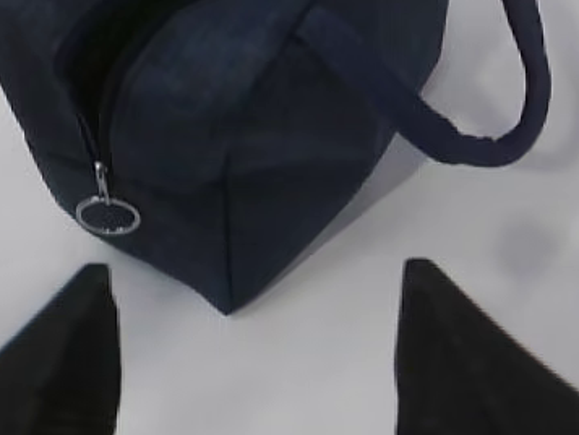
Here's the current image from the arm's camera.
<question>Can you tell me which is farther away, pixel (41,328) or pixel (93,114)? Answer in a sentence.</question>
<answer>Pixel (93,114) sits farther back.</answer>
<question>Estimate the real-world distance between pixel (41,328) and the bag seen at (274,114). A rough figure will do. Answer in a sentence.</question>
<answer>It comes to 8 inches.</answer>
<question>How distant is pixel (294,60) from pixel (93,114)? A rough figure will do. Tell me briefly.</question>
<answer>Around 4 inches, point to point.</answer>
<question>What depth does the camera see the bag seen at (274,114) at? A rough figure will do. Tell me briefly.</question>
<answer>About 12 inches from the camera.</answer>
